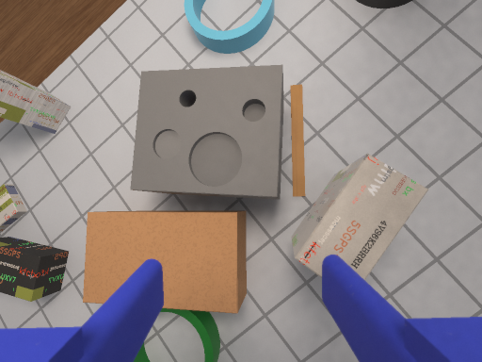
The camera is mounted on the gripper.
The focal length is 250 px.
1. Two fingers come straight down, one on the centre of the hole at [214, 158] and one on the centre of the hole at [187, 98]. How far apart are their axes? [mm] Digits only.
54
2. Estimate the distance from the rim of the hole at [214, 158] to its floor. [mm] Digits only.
5
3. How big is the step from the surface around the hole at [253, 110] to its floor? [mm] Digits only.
9
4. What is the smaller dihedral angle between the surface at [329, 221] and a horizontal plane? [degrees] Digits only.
1
